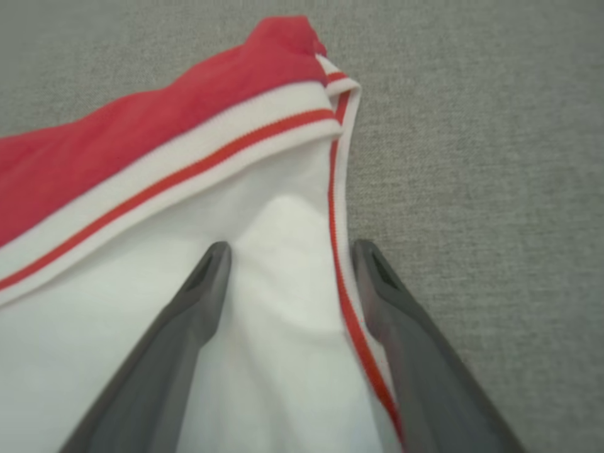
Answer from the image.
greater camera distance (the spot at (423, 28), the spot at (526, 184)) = The spot at (423, 28)
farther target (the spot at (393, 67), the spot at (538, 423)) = The spot at (393, 67)
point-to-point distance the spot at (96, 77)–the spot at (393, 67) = 139 millimetres
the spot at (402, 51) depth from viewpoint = 129 millimetres
